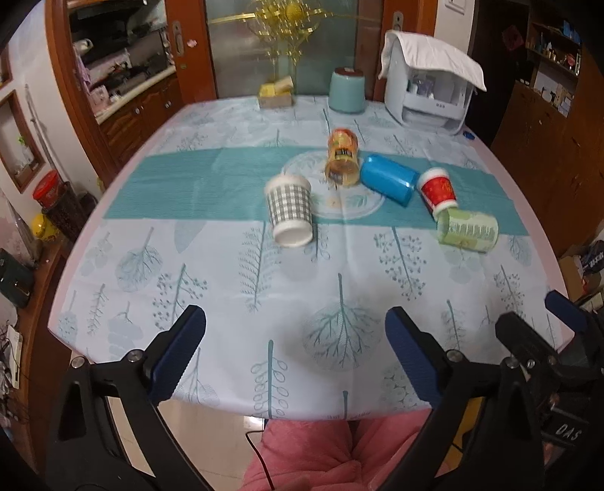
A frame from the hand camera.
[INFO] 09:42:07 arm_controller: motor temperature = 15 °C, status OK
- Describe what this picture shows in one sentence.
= A wide-angle view of a table with a leaf-patterned cloth and several cups and containers on it, with dark gripper arms in the foreground and a person in pink sitting at the near edge.
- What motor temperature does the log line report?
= 15 °C
- The table located at [151, 264] from the grey checked paper cup located at [289, 210], distance (cm)? No need to be exact. Number only.
= 25
- Is the blue cup located at [388, 183] or is the grey checked paper cup located at [289, 210] the farther one from the camera?
= blue cup
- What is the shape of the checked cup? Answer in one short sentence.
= It is a round cup that tapers towards one end.
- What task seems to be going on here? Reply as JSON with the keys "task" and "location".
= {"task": "handling or arranging cups and containers", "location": "tabletop"}
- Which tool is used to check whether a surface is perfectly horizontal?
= A spirit level
